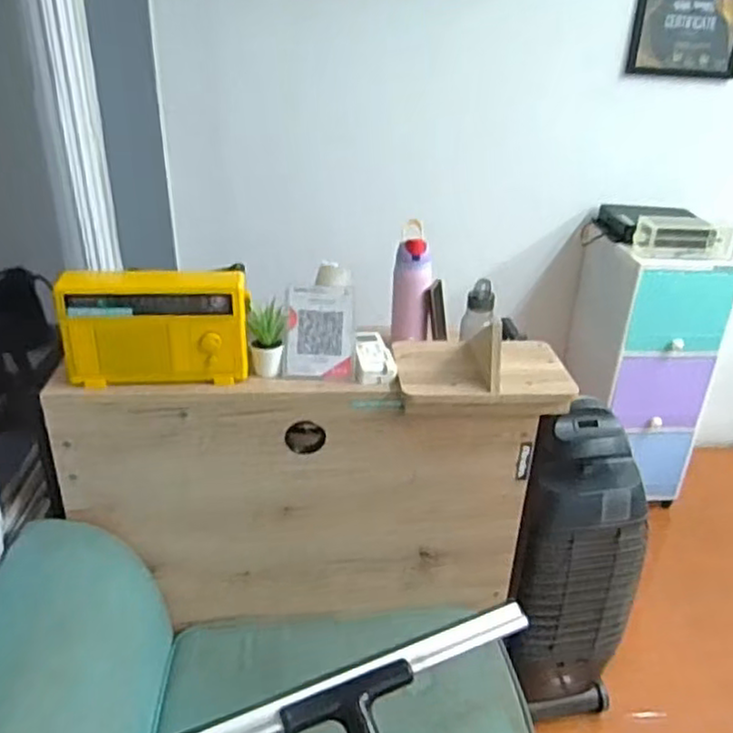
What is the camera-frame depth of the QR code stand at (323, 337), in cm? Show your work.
Edge pixels: (318, 285), (318, 378)
Real span parallel to the image plane ≈ 15.6 cm
Span in the image = 378 − 285 = 93 px
Focal length ≈ 680 px
Distance from the camera = focal length × real span ÷ span in the image = 680 × 15.6 ÷ 93 = 114.1 cm
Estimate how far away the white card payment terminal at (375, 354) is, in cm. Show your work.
Edge pixels: (374, 331), (374, 384)
Real span parallel to the image plane ≈ 9.4 cm
Span in the image = 384 − 331 = 53 px
Distance from the camera = focal length × real span ÷ span in the image = 680 × 9.4 ÷ 53 = 120.6 cm
